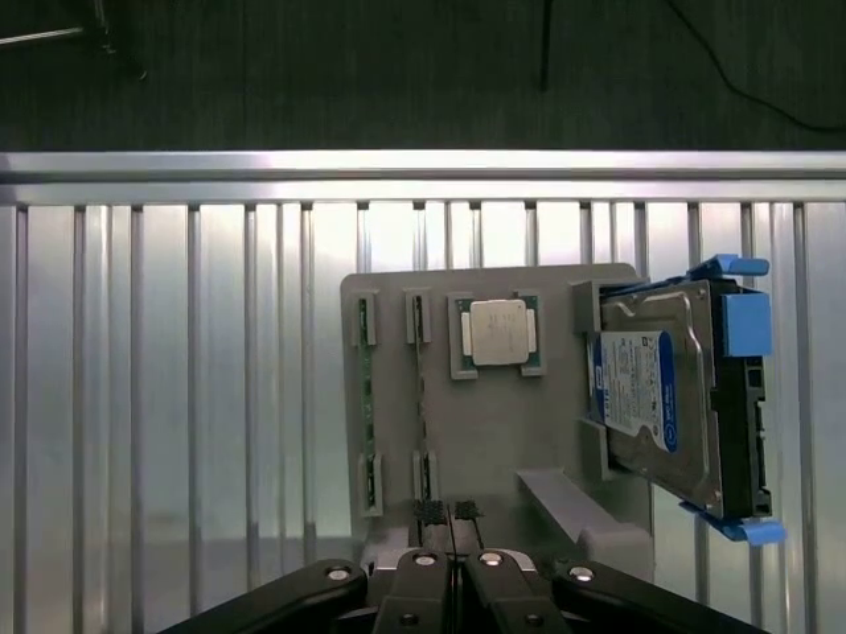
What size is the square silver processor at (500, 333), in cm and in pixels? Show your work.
True span ≈ 4.3 cm
Edges: (500, 300), (500, 365)
Apparent span = 365 - 300 = 65 px
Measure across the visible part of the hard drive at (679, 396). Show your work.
True span ≈ 10.3 cm
Edges: (679, 279), (679, 497)
Apparent span = 497 - 279 = 218 px
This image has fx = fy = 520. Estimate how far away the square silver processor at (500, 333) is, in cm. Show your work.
Distance from the camera = focal length * true span / apparent span = 520 * 4.3 / 65 = 34.4 cm
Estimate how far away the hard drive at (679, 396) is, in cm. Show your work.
Distance from the camera = focal length * true span / apparent span = 520 * 10.3 / 218 = 24.6 cm
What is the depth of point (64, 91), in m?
1.210
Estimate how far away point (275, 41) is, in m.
1.235
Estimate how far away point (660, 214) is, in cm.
37.5
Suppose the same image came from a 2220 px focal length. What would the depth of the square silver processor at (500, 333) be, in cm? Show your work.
Distance from the camera = focal length * true span / apparent span = 2220 * 4.3 / 65 = 146.9 cm
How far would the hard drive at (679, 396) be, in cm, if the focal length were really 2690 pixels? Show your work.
Distance from the camera = focal length * true span / apparent span = 2690 * 10.3 / 218 = 127.1 cm
